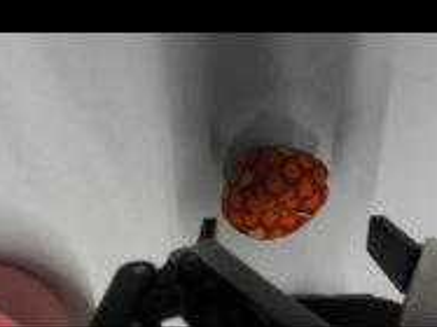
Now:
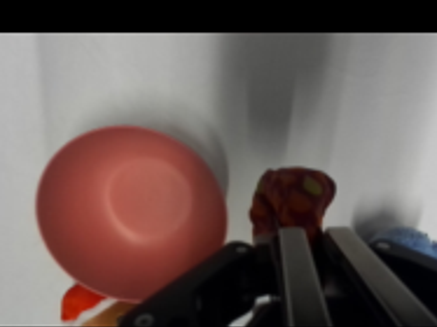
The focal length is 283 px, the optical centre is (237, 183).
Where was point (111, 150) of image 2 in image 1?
out of view
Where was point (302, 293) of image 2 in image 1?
on the gripper
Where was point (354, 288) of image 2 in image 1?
on the gripper
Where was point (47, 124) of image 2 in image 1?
out of view
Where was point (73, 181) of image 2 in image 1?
out of view
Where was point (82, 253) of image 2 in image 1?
out of view
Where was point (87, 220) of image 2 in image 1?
out of view
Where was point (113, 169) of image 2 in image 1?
out of view
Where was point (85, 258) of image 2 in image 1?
out of view
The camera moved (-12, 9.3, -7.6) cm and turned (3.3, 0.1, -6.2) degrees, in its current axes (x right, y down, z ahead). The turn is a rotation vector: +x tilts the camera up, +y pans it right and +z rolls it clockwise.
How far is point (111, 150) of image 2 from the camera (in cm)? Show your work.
In image 1: out of view, so can't triangulate
Depth ≈ 27.5 cm
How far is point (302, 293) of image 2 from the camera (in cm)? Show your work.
In image 1: it moves with the camera, so can't triangulate
Depth ≈ 8.0 cm
